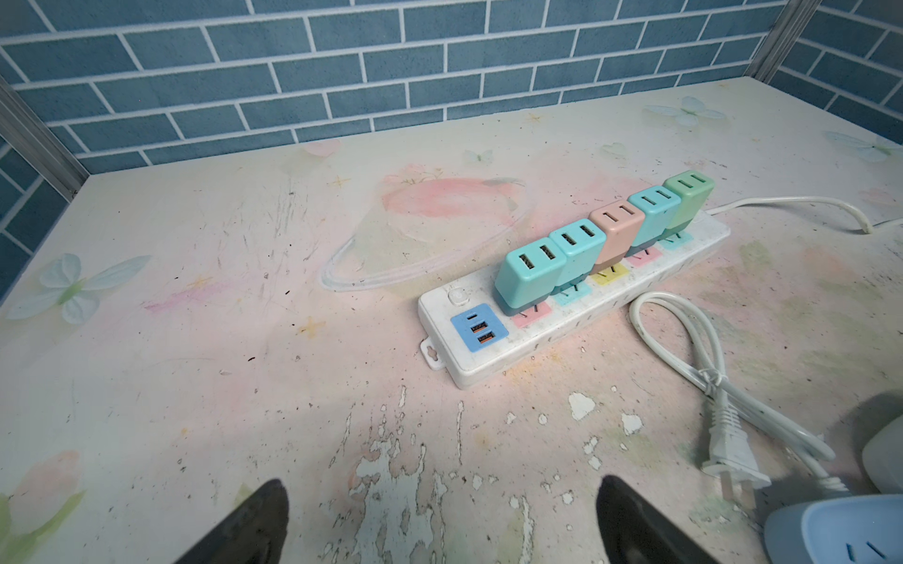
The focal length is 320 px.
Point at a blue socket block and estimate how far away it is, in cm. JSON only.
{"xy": [481, 330], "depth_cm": 24.6}
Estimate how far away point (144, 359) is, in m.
0.277
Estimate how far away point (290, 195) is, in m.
0.411
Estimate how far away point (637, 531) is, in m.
0.071
